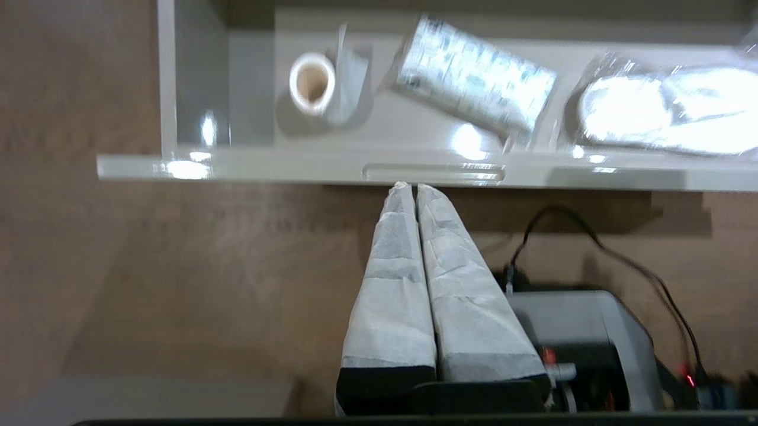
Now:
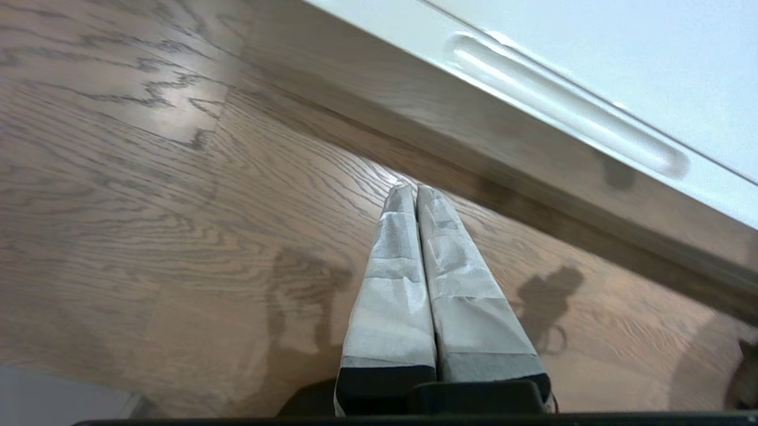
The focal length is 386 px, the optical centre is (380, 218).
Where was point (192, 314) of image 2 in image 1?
[312, 296]
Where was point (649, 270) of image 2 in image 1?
hidden
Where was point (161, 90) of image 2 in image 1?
hidden
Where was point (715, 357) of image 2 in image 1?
out of view
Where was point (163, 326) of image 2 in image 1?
[293, 313]
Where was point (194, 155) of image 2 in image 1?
hidden
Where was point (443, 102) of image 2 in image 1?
hidden
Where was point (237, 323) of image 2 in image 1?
[348, 294]
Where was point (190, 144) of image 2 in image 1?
hidden
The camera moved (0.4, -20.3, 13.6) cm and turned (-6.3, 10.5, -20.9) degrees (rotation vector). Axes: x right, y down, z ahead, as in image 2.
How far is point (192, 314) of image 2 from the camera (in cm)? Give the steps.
Match in image 1: (312, 296)
Lens distortion: small
With the camera's turn undone = (312, 296) rotated by (6.3, -10.5, 20.9) degrees = (221, 213)
Shift in y = 213 - 314 = -101 px
Pixels from centre = 213 - 218 = -5 px
Depth = (focal length · move down - pixels from centre · move ahead) / shift = (386 · (-20.3) - (-5) · 13.6) / (-101) = (-7835.8 - (-68)) / (-101) = -7767.8 / (-101) = 76.9 cm
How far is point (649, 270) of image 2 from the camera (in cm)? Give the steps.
Match in image 1: hidden, so can't triangulate
Depth by eye ≈ 93.9 cm
